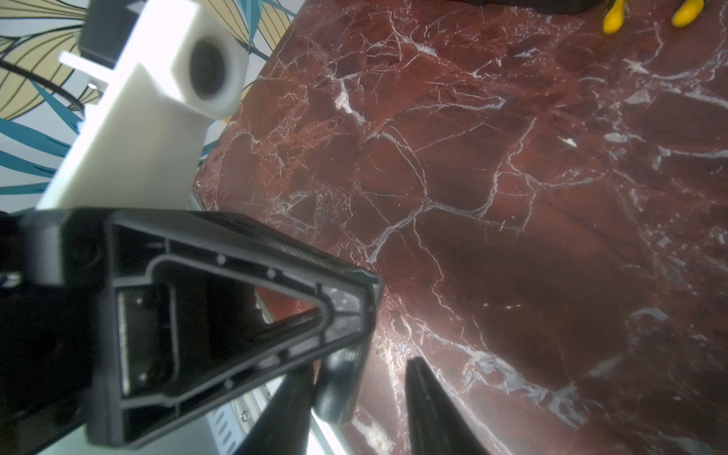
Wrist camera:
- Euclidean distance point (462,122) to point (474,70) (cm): 5.5
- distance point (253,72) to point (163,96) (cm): 49.3
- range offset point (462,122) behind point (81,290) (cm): 17.6
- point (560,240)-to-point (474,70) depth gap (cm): 7.0
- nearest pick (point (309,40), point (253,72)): point (309,40)
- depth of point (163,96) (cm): 9.4
